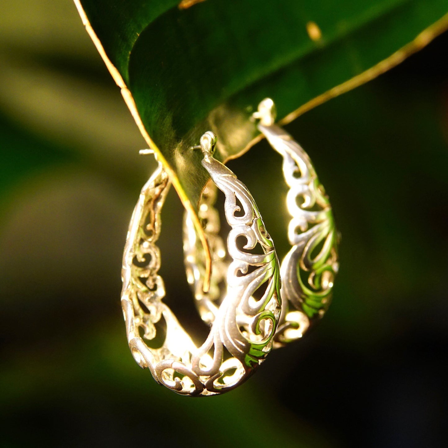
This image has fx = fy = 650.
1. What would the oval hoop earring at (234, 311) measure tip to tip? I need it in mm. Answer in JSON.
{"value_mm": 38}
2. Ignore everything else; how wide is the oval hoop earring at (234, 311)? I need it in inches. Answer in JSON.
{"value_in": 0.9}
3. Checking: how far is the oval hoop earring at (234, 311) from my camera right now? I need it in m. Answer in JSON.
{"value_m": 0.090}
